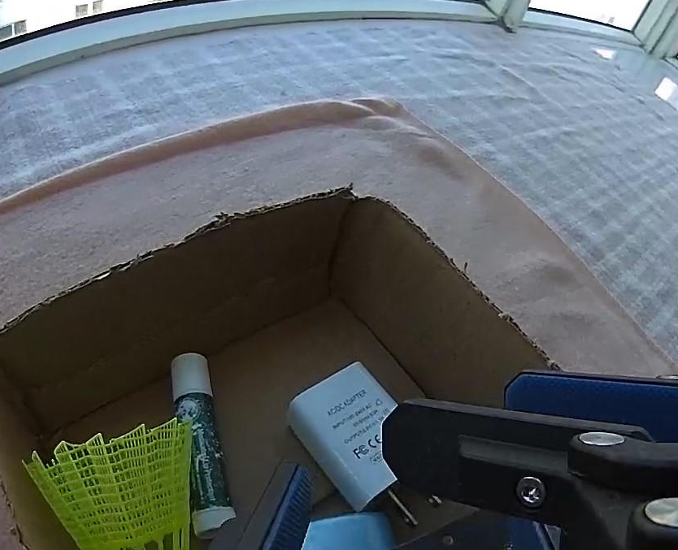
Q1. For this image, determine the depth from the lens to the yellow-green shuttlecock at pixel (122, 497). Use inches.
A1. 4.6 inches

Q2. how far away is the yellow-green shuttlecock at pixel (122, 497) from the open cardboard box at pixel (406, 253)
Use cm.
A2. 14.1 centimetres

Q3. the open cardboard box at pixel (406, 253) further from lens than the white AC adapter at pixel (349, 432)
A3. yes

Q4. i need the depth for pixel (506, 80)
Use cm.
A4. 53.7 centimetres

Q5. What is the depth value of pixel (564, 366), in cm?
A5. 25.2 centimetres

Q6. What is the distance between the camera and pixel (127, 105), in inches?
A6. 13.6 inches

